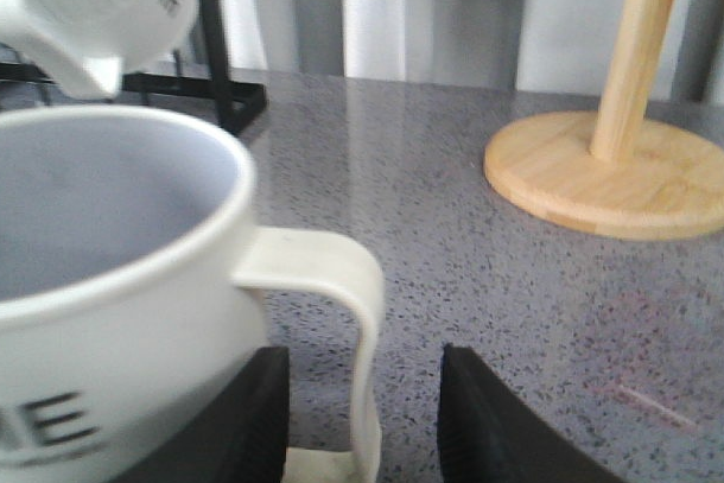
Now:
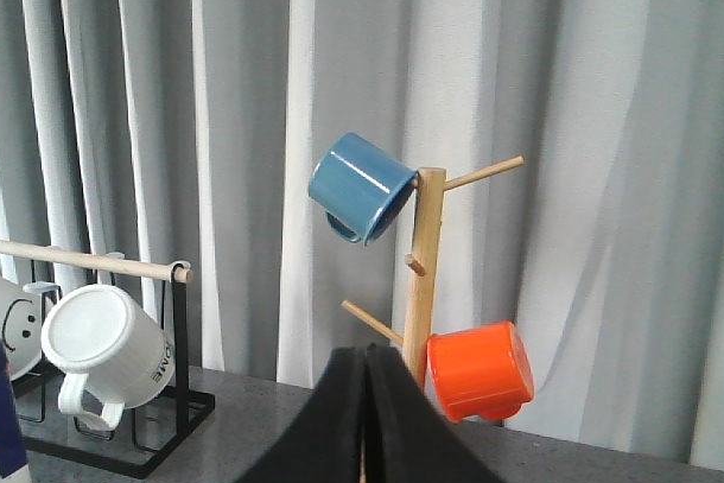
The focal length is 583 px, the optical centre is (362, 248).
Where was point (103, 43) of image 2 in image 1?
out of view
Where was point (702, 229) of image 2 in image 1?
out of view
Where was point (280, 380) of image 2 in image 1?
[355, 76]
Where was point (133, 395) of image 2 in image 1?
[132, 39]
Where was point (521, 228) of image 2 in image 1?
out of view
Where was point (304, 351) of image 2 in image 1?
[390, 22]
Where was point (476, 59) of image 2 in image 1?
out of view
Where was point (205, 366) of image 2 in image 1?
[240, 65]
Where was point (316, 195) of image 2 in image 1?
out of view
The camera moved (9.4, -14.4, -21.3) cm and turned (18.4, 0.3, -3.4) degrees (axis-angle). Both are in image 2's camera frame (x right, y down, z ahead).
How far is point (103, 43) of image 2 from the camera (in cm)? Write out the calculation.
In image 1: out of view, so can't triangulate
Depth by eye ≈ 67.4 cm
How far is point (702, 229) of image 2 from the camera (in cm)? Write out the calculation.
In image 1: out of view, so can't triangulate
Depth by eye ≈ 56.1 cm
